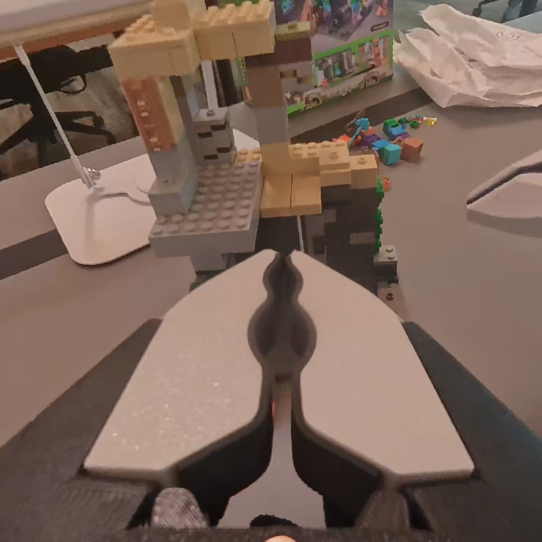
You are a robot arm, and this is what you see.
Could you check which is nearer to the camera, the spot at 25,0 or the spot at 469,464?
Options: the spot at 469,464 | the spot at 25,0
the spot at 469,464
Depth reading at the spot at 193,231?
Options: 5.5 centimetres | 18.9 centimetres | 35.1 centimetres | 10.2 centimetres
18.9 centimetres
Tell me how far it is between the spot at 518,467 and the spot at 25,0.
Options: 20.3 centimetres | 11.8 centimetres | 6.8 centimetres | 34.8 centimetres
34.8 centimetres
Please verify whether the lens is less than 4 centimetres from the spot at 364,432.
Options: No | Yes
No
For this photo, is the spot at 13,301 or the spot at 518,467 closer to the camera?
Options: the spot at 518,467 | the spot at 13,301
the spot at 518,467
